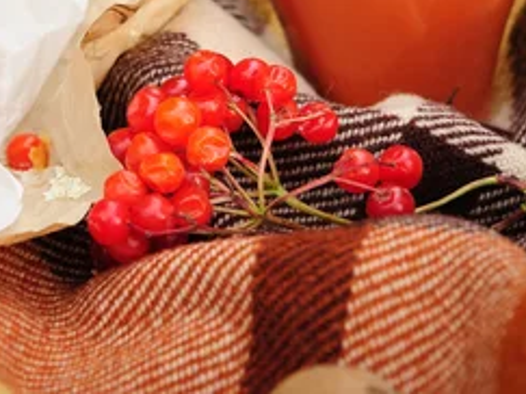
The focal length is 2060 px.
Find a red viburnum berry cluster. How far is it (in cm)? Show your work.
Pixel: (217, 172)
Endpoints: (109, 176), (511, 180)
Size in pixels = √((511 - 109)² + (180 - 176)²) = 402 px
Physical size ≈ 9.9 cm
Distance from the camera = focal length · physical size / size in pixels = 2060 · 9.9 / 402 = 50.7 cm
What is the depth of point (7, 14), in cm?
57.0
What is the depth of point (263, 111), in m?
0.523
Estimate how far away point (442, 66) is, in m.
0.557
